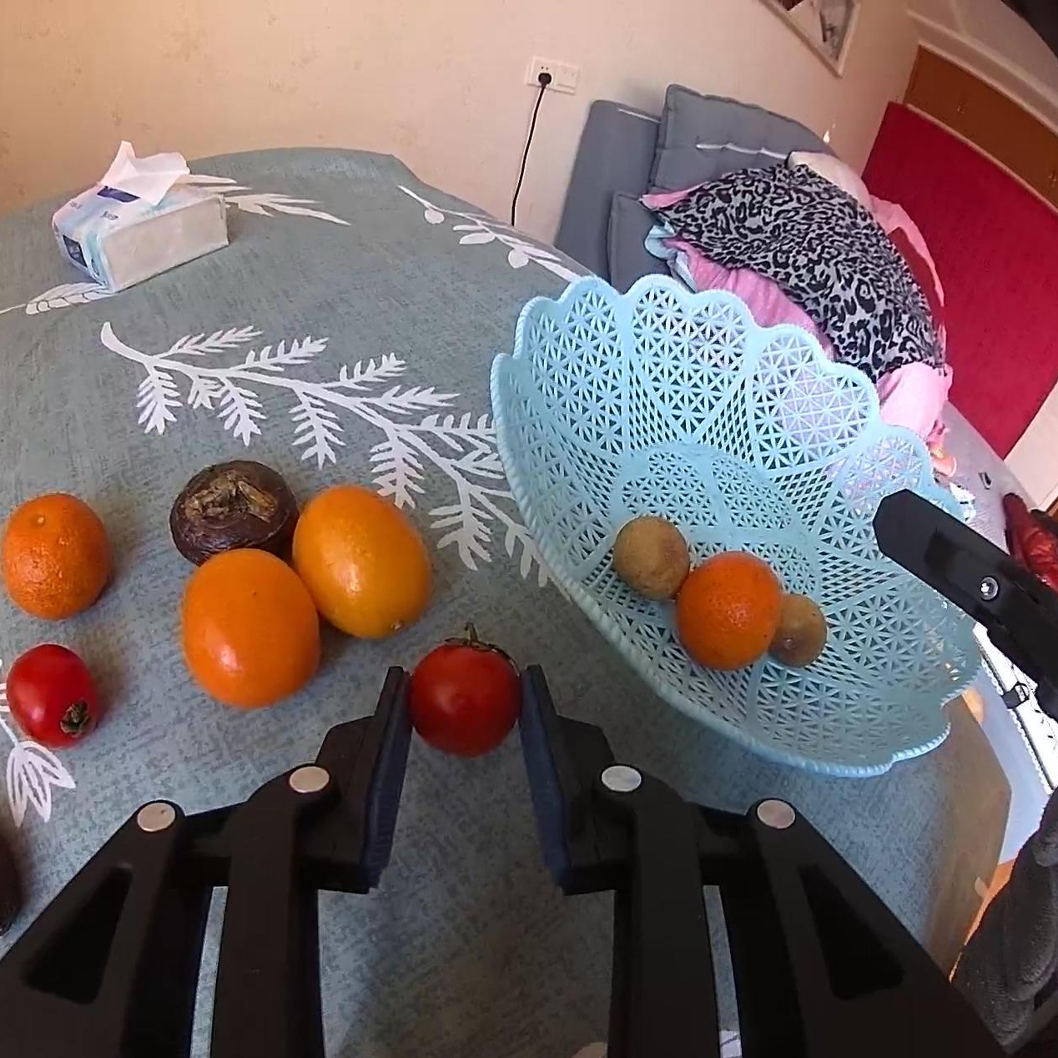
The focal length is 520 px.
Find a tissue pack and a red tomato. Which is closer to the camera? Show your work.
Tissue pack: pixel (141, 219), depth ≈ 21.1 cm
Red tomato: pixel (464, 699), depth ≈ 11.0 cm
Compare the depths: 11.0 < 21.1
Closer to the camera: red tomato
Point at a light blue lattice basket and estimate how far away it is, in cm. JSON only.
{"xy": [763, 401], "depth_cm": 21.9}
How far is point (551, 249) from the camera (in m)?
0.34
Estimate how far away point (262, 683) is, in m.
0.12
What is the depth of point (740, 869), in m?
0.06
